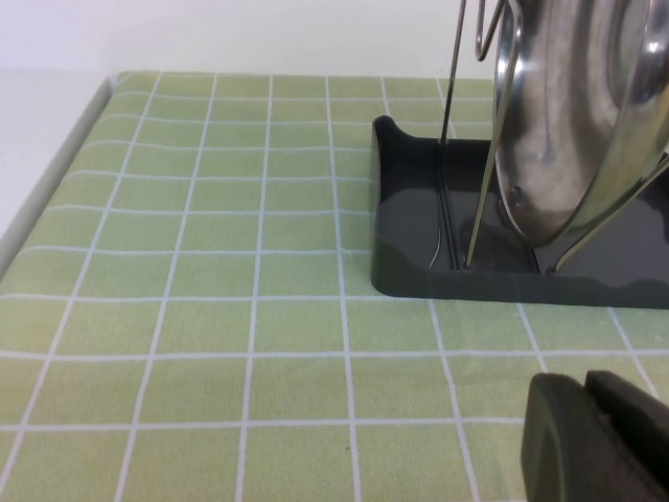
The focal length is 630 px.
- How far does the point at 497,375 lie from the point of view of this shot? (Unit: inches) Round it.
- roughly 13 in
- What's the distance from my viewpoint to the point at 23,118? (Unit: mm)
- roughly 522 mm
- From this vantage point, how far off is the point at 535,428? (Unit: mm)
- roughly 108 mm
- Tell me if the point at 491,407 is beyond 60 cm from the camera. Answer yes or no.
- no
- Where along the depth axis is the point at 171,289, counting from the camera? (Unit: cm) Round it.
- roughly 37 cm
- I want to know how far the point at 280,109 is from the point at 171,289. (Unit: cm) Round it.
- roughly 24 cm
